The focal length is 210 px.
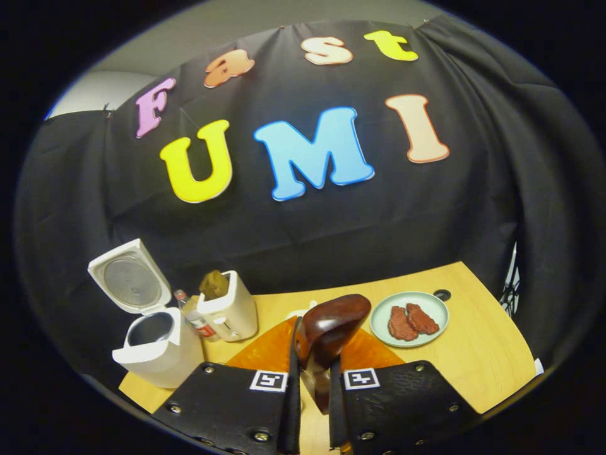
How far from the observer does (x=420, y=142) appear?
0.537 meters

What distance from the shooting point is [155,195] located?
673mm

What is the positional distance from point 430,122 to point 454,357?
2.541 ft

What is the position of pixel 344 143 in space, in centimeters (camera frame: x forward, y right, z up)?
(58.4, 12.8, 30.4)

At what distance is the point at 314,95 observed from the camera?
0.545 meters

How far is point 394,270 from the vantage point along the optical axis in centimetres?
68.2

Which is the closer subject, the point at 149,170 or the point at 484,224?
the point at 484,224

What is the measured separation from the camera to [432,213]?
1.977 feet

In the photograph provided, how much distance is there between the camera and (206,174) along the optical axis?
2.176 feet

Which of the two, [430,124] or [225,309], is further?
[430,124]

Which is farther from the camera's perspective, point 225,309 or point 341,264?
point 341,264

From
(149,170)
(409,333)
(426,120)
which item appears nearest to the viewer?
(409,333)

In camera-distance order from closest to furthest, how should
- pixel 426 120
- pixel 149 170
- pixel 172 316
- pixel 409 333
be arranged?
pixel 409 333 < pixel 172 316 < pixel 426 120 < pixel 149 170

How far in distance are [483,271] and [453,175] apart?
1.653 feet

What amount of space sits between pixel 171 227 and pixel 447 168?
1078 millimetres

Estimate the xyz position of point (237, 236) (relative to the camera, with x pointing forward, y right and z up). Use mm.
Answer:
(713, -241, -34)

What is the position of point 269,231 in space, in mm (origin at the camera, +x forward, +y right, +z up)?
(696, -115, -16)

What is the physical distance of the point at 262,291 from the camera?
0.772 meters

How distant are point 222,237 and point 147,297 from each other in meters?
0.379

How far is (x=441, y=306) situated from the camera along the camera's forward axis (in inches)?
15.22

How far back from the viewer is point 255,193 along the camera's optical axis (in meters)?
0.664

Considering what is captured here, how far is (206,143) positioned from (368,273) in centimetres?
80.5

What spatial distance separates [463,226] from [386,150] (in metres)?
0.440
